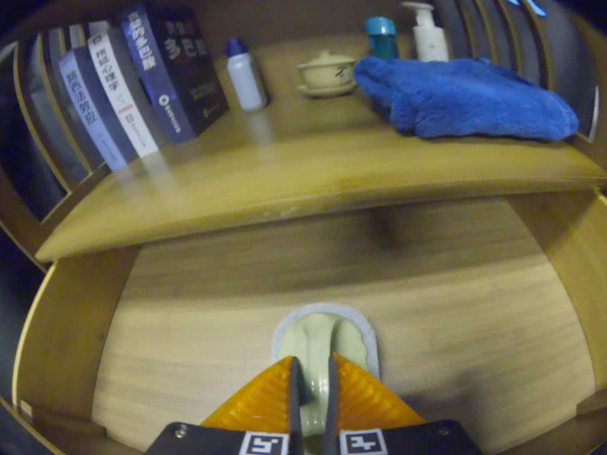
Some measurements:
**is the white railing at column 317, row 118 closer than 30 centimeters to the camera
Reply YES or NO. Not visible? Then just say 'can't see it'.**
can't see it

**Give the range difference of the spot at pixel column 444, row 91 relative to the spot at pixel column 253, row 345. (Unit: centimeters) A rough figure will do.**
-6 centimeters.

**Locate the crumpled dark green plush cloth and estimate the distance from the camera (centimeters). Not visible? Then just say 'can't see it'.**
can't see it

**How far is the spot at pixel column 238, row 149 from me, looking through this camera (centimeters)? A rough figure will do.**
24 centimeters.

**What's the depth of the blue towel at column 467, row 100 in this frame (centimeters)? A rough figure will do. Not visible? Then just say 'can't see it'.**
15 centimeters.

